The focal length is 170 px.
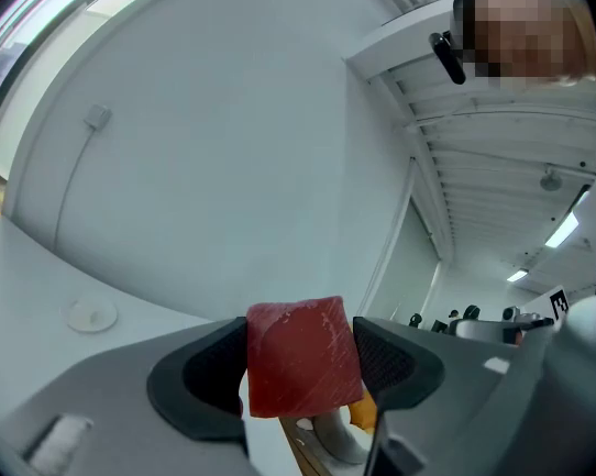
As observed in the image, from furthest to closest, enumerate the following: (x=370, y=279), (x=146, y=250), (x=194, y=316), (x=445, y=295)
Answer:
1. (x=445, y=295)
2. (x=370, y=279)
3. (x=194, y=316)
4. (x=146, y=250)

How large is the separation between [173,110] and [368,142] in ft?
3.564

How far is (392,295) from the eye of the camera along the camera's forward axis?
2.035 meters

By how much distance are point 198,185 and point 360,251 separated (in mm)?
1037

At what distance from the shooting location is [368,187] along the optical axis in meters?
1.051

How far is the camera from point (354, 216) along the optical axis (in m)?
1.019

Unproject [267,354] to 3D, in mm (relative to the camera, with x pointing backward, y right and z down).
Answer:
(-72, -15, 59)

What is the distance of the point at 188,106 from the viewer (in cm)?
43.8

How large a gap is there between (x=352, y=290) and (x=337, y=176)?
2.693 ft

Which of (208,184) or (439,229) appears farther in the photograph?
(439,229)

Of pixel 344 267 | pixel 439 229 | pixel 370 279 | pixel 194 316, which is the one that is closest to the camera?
pixel 194 316

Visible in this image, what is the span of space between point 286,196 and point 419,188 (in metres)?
1.763

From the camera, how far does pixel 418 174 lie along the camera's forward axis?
57.48 inches

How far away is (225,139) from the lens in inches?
21.39

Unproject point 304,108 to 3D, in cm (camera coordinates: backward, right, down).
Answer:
(-68.1, 3.0, -62.5)

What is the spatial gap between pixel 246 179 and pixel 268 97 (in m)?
0.385

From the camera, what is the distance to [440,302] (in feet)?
10.706

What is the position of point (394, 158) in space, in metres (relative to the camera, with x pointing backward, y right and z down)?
(-1.185, 0.791, -0.653)

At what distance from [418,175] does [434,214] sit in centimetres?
89.3

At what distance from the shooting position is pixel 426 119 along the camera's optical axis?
3.377 ft

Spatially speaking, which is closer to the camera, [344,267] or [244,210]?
[244,210]

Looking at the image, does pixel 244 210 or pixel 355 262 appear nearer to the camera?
pixel 244 210

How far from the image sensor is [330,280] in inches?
39.93
